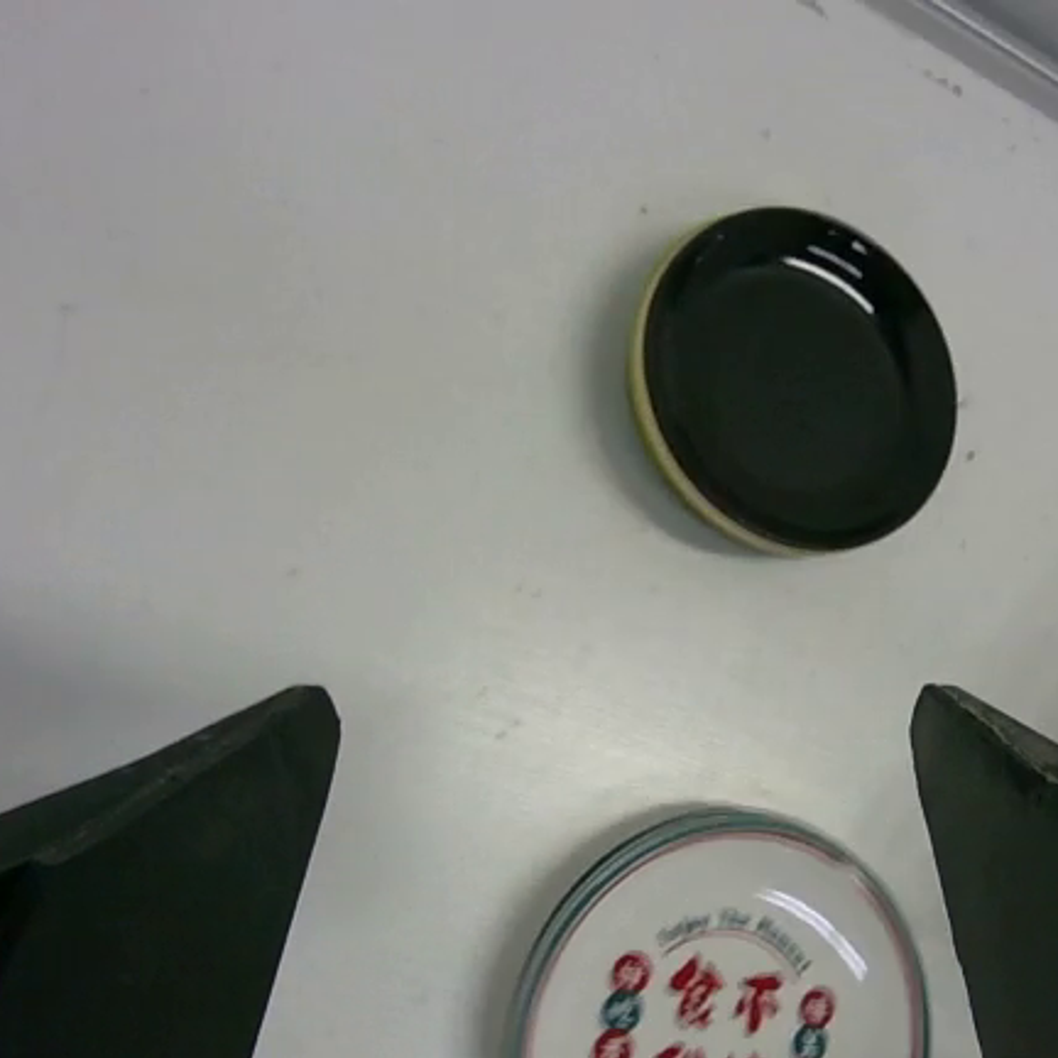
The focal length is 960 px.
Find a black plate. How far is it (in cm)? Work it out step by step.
Pixel: (797, 373)
Edge pixels: (712, 225), (871, 542)
Size in pixels = sqrt((871 - 712)^2 + (542 - 225)^2) = 355 px
Real size ≈ 15.1 cm
Depth = focal length * real size / size in pixels = 960 * 15.1 / 355 = 40.8 cm
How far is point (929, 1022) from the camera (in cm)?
40.5
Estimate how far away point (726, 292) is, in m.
0.412
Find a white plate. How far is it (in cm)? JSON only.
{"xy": [723, 1005], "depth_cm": 37.9}
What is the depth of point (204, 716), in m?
0.340
